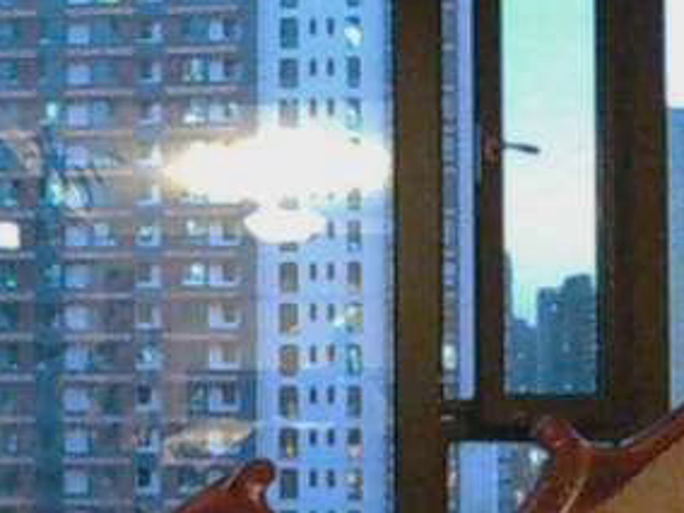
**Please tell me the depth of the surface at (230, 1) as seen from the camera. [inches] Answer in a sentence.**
Measured from the camera, the surface at (230, 1) is 101.8 in away.

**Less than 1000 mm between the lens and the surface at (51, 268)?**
No

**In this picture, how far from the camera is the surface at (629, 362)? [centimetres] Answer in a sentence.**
The distance from the camera to the surface at (629, 362) is 250.2 cm.

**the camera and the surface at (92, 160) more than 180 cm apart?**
Yes

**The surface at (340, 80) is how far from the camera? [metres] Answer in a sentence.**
The depth of the surface at (340, 80) is 2.589 m.

